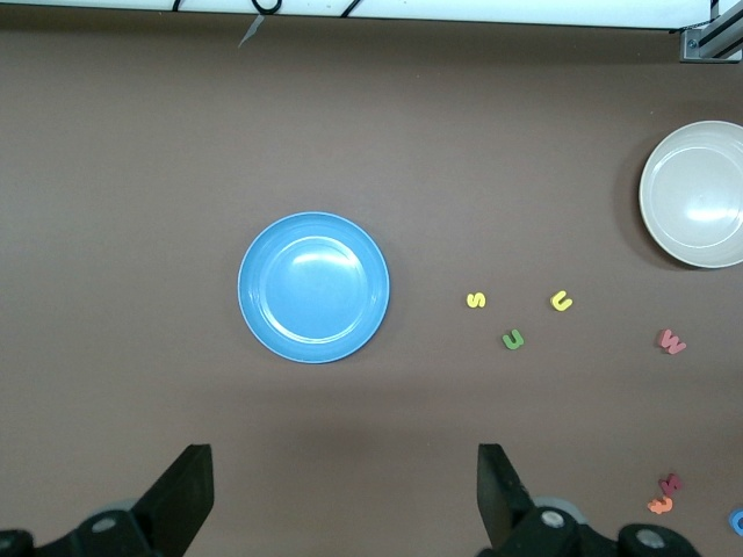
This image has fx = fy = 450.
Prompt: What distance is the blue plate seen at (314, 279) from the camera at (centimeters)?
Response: ~60.3 cm

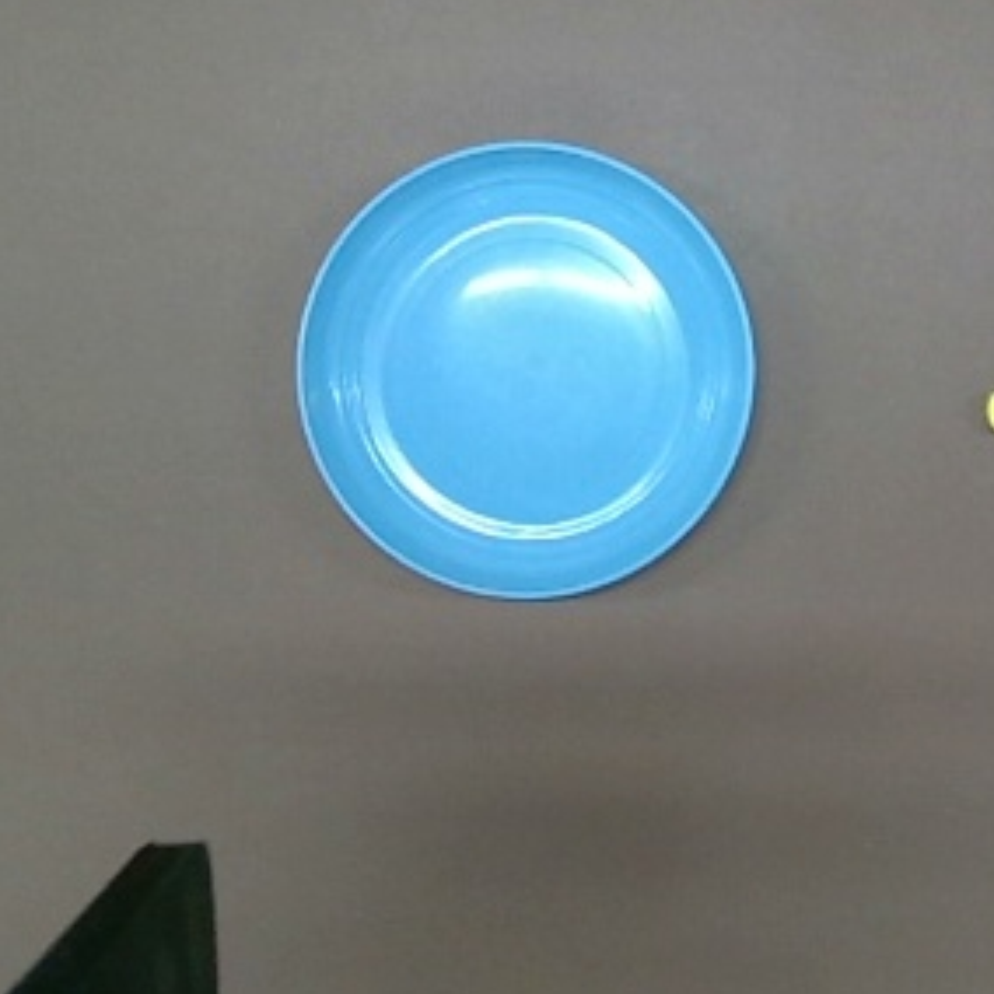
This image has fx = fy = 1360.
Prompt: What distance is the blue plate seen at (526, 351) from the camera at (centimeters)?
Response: ~60.3 cm

